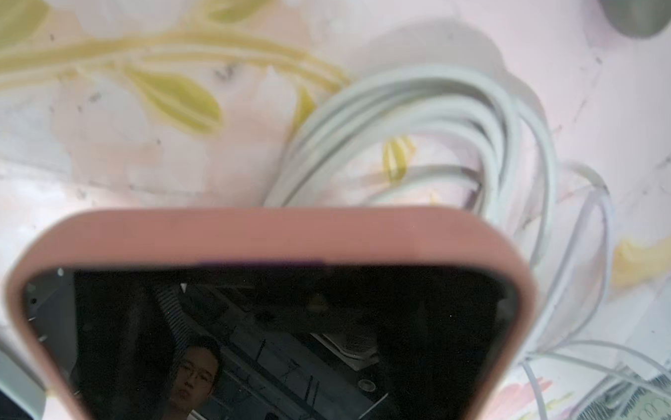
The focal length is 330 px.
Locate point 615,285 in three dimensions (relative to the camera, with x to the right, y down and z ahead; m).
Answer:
(0.227, 0.060, 0.323)

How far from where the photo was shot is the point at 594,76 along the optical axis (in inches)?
6.65

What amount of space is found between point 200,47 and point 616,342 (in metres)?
0.506

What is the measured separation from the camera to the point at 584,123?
0.604 feet

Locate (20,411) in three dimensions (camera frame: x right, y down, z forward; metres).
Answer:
(-0.126, 0.076, 0.111)

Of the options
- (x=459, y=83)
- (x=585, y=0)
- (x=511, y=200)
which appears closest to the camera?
(x=459, y=83)

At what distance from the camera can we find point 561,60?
15.5 centimetres

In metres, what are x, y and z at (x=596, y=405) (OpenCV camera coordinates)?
(0.405, 0.293, 0.604)

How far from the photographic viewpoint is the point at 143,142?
0.096 metres

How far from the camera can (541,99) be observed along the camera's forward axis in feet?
0.534

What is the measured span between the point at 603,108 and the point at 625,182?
2.79 inches

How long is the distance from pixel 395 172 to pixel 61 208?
0.124 metres

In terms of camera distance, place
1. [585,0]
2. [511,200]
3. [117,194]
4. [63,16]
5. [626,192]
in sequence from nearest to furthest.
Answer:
[63,16] → [117,194] → [585,0] → [511,200] → [626,192]

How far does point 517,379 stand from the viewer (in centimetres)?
37.1

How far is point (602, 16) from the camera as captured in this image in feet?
0.499

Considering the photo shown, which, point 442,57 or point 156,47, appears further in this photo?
point 442,57

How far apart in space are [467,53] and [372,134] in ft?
0.153

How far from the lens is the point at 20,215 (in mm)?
89

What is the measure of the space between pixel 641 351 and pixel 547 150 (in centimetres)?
39.2

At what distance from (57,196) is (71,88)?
0.033m

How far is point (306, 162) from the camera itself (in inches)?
4.63

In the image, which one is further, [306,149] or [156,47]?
[306,149]

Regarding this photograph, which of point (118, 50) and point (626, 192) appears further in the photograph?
point (626, 192)
